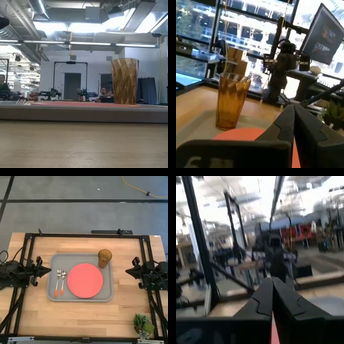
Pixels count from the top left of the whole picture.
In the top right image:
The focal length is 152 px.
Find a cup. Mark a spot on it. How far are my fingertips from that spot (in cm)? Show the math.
Where the fingertips would meet: pixel (291, 112), depth ≈ 11.0 cm
Cup: pixel (230, 101), depth ≈ 43.5 cm
Ahead = object depth - fingertip depth = 43.5 - 11.0 = 32.5 cm
Right of the fingertips ≈ -14.5 cm
Down from the fingertips ≈ 2.5 cm
Distance = sqrt(ahead^2 + right^2 + down^2) = sqrt(32.5^2 + (-14.5)^2 + 2.5^2) = 35.7 cm
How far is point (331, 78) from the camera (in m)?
3.392
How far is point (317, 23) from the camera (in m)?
1.059
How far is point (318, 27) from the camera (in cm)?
109.7
